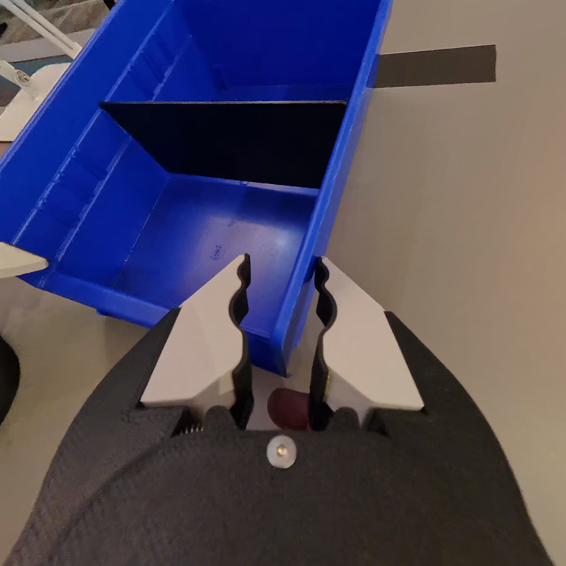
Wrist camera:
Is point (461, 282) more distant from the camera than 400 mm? No.
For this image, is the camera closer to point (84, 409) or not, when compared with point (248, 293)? Yes.
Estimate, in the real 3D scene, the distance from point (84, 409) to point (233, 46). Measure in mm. Approximately 324 mm.
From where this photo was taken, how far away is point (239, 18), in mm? Approximately 221 mm.
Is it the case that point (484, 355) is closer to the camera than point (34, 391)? Yes.
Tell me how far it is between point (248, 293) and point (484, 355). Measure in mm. Approximately 162 mm.
